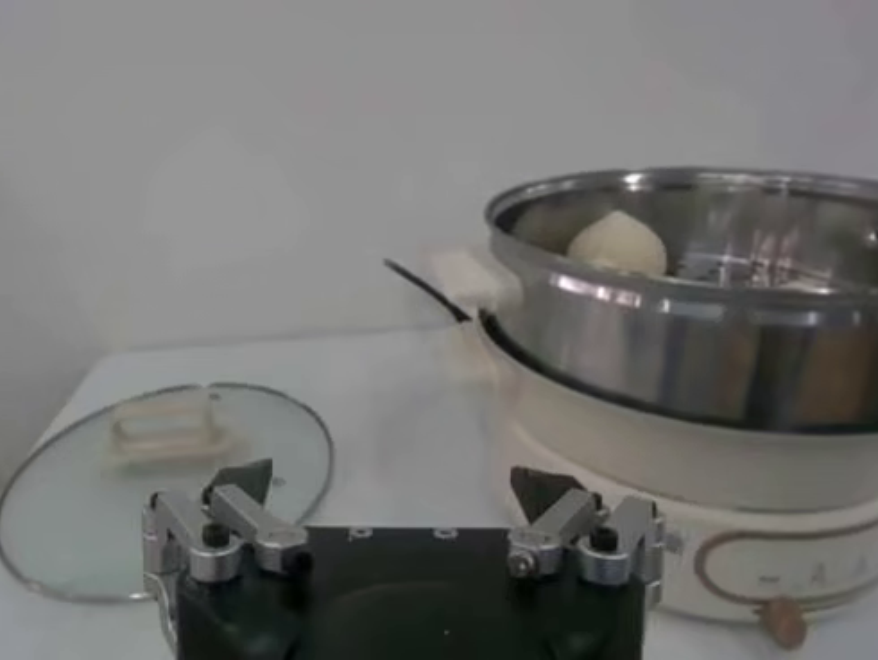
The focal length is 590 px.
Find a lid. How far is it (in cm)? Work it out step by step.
Position in the image: (156, 443)
Edges: (3, 564), (311, 410)
Size in the image = √((311 - 3)² + (564 - 410)²) = 344 px
Real size ≈ 27.6 cm
Distance from the camera = focal length · real size / size in the image = 590 · 27.6 / 344 = 47.3 cm
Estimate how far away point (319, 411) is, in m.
0.586
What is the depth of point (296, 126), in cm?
62.9
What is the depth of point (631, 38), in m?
0.604
